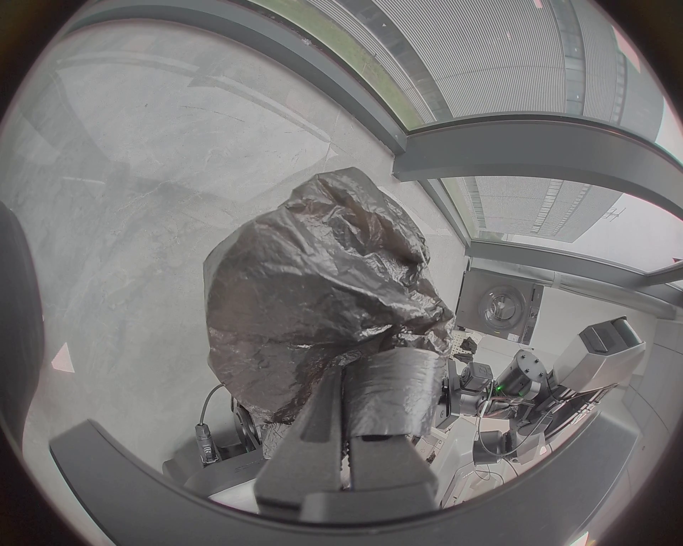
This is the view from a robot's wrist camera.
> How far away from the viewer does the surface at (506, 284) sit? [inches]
52
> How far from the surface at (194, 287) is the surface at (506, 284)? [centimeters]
207
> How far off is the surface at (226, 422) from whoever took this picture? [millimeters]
317
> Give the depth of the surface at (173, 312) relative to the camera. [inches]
9
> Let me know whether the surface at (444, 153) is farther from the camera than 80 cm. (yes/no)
No
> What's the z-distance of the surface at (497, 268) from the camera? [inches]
57
